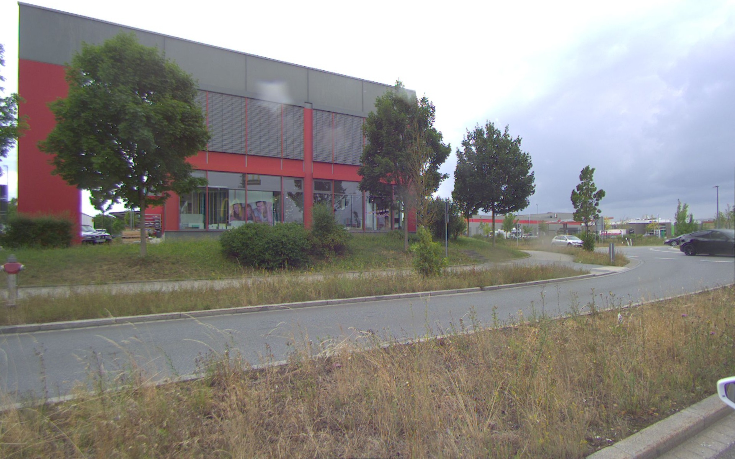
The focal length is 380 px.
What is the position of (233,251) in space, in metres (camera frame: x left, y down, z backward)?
(6.05, 0.80, -16.63)

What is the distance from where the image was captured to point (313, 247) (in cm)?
1750

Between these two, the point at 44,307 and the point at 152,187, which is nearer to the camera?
the point at 44,307

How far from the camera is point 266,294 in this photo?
9.25 metres

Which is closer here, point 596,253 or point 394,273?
point 394,273

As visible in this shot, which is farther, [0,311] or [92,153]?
[92,153]

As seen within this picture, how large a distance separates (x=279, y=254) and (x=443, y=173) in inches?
409

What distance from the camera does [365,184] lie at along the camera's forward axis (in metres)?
20.5

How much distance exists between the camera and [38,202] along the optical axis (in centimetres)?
1839

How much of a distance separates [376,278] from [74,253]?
38.0 ft

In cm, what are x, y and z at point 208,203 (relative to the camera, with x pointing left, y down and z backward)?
(1080, -186, -2520)

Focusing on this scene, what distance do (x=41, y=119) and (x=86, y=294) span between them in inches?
644

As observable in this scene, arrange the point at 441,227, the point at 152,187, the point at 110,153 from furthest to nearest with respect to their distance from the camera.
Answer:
the point at 441,227 → the point at 152,187 → the point at 110,153

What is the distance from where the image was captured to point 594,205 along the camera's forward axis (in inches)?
1074

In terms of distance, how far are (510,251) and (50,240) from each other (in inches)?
986

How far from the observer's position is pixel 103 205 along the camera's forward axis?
81.4 feet

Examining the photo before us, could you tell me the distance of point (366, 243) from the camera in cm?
2078

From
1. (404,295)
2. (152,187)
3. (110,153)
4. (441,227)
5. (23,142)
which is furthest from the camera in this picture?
(441,227)

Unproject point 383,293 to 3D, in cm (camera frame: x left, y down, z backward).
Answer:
(-35, 159, -1009)

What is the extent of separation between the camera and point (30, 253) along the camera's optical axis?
532 inches

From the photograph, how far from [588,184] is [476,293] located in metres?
21.3

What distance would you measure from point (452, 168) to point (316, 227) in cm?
1223

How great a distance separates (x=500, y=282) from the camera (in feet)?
41.0
